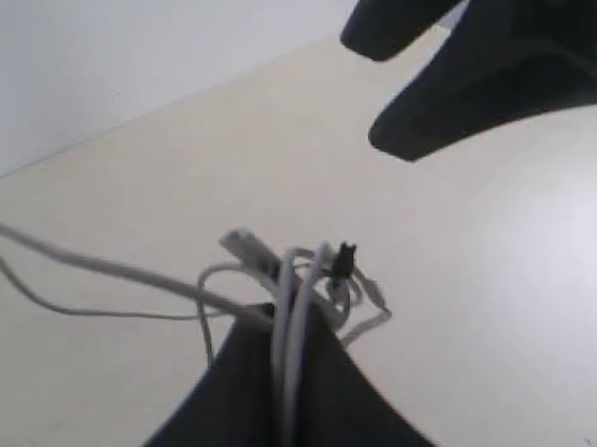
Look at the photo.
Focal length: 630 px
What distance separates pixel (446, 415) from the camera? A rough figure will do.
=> 456 millimetres.
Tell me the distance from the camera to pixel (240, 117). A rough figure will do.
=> 740 millimetres.
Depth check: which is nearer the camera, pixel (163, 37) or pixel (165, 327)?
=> Pixel (165, 327).
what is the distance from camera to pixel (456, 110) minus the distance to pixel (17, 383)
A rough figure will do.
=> -270 millimetres.
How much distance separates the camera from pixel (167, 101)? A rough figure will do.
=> 738 millimetres.
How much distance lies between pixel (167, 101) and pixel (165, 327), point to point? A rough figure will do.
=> 336 millimetres.
